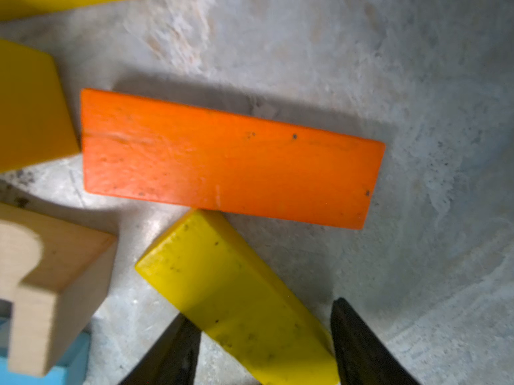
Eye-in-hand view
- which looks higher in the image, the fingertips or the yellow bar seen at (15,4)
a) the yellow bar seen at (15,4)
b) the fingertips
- a)
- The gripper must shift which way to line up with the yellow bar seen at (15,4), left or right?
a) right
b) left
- b)
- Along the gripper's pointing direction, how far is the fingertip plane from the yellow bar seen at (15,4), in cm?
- 0.9 centimeters.
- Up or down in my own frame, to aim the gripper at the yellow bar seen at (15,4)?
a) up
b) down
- a)
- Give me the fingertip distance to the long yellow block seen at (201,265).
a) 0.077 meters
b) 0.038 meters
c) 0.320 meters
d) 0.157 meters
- b)
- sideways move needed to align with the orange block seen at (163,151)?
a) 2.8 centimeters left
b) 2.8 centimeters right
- a)
